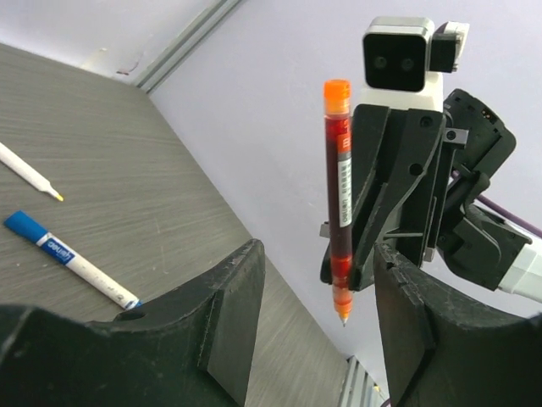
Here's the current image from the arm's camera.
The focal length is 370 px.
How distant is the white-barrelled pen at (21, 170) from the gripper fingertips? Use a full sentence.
The Euclidean distance from the gripper fingertips to the white-barrelled pen at (21, 170) is 15.2 inches.
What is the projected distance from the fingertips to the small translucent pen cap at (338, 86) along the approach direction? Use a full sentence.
The forward offset of the small translucent pen cap at (338, 86) from the gripper's fingertips along the gripper's pointing direction is 1.1 inches.
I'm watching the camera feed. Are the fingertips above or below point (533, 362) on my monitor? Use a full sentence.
The fingertips appear above point (533, 362) in the picture.
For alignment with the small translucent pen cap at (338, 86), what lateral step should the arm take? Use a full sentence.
Laterally, the small translucent pen cap at (338, 86) lies away from the gripper tips by 0.3 inches to the right.
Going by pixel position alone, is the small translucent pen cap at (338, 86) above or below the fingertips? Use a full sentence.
In the picture, the small translucent pen cap at (338, 86) is above the fingertips.
